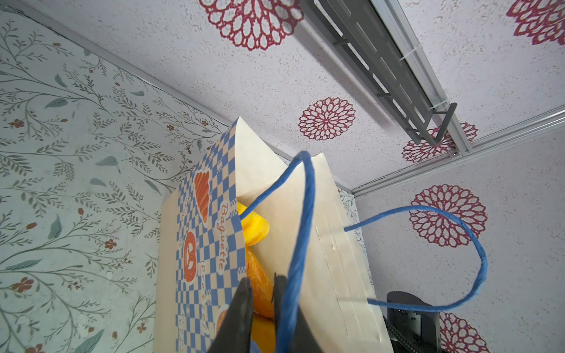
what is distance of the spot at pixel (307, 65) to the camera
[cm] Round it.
46 centimetres
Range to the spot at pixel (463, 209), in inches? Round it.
26 inches
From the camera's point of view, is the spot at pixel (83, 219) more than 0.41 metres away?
no
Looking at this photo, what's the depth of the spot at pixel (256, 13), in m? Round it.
0.38 metres
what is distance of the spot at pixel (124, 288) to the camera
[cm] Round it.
30 centimetres
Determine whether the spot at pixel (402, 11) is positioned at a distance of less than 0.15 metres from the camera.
no
